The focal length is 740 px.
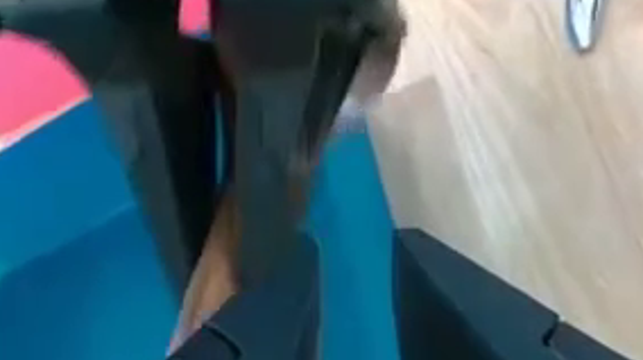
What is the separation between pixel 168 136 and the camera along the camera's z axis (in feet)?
0.520

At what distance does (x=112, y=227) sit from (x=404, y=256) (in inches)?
11.94

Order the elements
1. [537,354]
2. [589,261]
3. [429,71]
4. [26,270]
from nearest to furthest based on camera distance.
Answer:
[537,354]
[589,261]
[429,71]
[26,270]

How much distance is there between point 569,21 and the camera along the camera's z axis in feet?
0.955

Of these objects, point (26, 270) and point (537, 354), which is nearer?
point (537, 354)

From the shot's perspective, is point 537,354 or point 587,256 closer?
point 537,354

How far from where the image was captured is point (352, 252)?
29.4 centimetres

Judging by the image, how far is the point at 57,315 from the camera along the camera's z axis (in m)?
0.366

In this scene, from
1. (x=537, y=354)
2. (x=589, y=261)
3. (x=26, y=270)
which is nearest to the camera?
(x=537, y=354)

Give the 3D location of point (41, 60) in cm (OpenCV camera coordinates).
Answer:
(-16.2, -7.0, 41.2)

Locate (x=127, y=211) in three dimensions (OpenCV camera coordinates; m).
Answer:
(-0.100, 0.016, 0.374)

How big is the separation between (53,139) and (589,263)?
0.234 meters

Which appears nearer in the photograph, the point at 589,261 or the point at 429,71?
the point at 589,261

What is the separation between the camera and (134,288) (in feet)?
1.139

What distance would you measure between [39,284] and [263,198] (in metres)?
0.273

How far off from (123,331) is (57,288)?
0.195ft

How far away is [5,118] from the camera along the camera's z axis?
1.474ft

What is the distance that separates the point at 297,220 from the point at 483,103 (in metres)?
0.161

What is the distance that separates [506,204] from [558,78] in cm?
5.5

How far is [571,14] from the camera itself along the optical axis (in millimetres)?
291

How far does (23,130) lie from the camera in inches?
18.17

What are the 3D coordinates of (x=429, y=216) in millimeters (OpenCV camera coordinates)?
(41, 13, 286)

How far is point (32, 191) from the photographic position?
358mm
